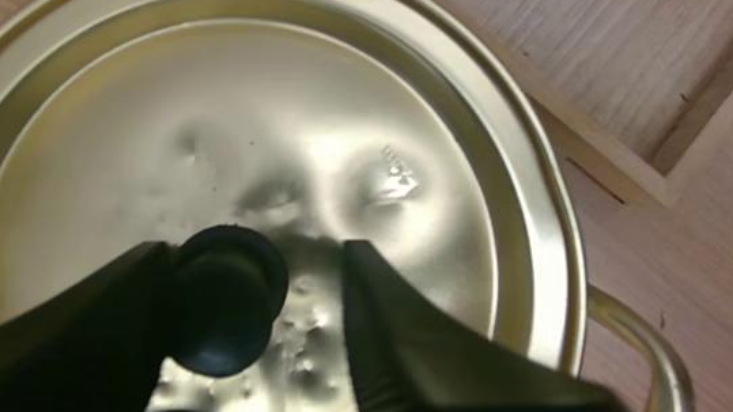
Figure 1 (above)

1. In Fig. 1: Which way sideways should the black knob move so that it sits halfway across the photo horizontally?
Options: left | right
right
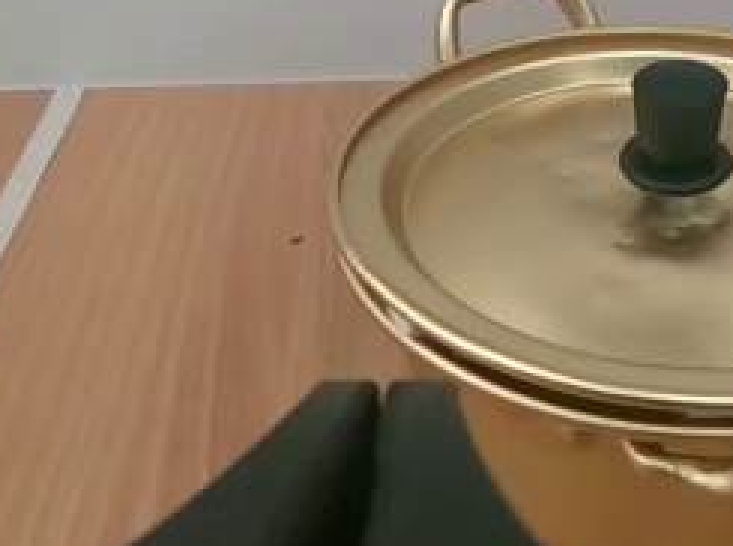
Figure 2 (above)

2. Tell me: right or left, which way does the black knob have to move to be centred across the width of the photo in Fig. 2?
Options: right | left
left
